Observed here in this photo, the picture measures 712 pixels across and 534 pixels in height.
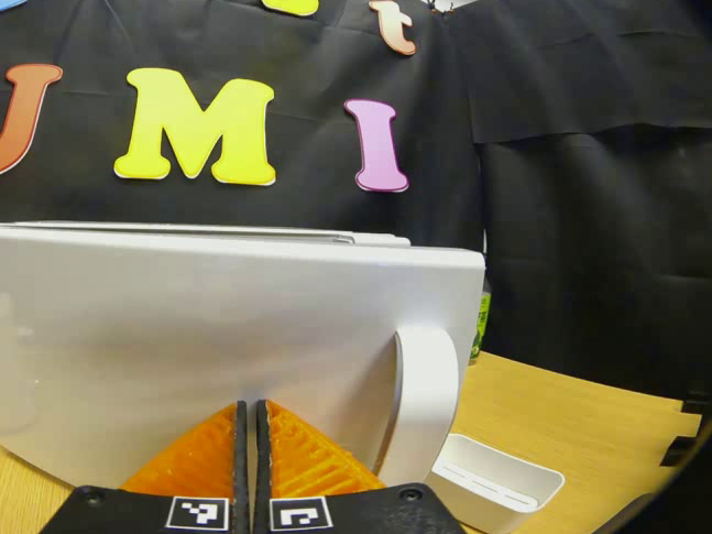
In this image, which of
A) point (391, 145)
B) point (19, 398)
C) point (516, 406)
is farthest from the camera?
point (391, 145)

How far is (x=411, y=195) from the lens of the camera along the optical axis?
0.916 m

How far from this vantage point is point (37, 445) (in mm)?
131

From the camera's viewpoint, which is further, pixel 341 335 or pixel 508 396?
pixel 508 396

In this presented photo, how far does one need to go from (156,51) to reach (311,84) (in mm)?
390

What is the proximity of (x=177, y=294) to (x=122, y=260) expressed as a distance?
0.095 ft

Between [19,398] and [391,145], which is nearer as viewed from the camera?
[19,398]

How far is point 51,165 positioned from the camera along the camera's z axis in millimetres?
427

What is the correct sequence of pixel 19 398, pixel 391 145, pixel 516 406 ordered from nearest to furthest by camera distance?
pixel 19 398
pixel 516 406
pixel 391 145

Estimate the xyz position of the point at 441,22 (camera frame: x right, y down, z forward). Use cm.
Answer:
(42.1, -103.2, 103.0)

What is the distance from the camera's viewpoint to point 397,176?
34.92 inches

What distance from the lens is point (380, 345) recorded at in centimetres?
14.3

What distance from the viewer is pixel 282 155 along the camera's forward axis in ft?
2.391

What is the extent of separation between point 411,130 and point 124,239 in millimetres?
925

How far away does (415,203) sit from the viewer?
92.6cm

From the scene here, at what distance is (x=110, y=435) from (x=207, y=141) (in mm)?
655

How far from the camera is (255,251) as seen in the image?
12.9 cm

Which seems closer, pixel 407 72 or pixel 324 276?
pixel 324 276

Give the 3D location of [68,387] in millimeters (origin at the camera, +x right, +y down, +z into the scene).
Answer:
(-139, 74, 125)

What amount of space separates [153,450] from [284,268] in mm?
131

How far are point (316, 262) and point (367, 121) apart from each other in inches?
32.26

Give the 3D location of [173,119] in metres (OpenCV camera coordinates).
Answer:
(-0.347, -0.340, 0.575)

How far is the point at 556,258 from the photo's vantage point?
1.019 metres
